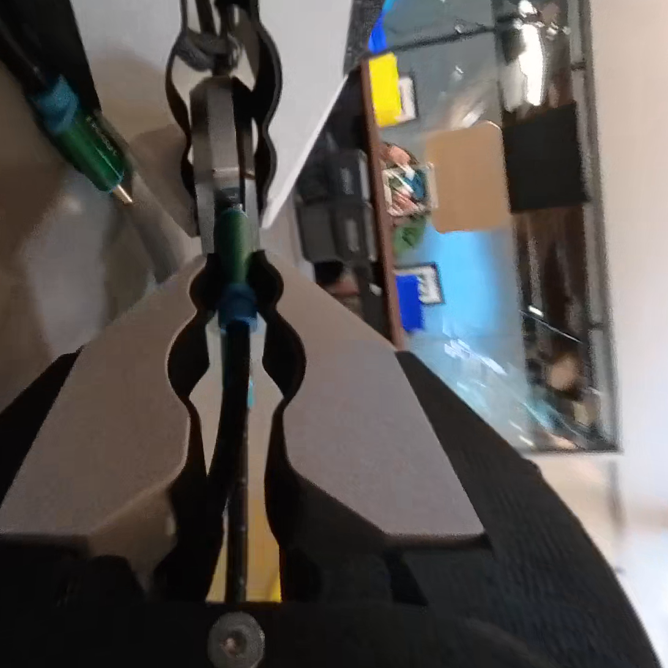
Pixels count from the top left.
From where this photo was taken, how far away is the spot at pixel <147, 326>? Use m. Roughly is fine. Answer: 0.1 m
depth check: the spot at pixel <406, 175> vs the spot at pixel <86, 622>, which is farther Answer: the spot at pixel <406, 175>
The spot at pixel <73, 647> vs the spot at pixel <470, 273>, which is nearer the lens? Answer: the spot at pixel <73, 647>
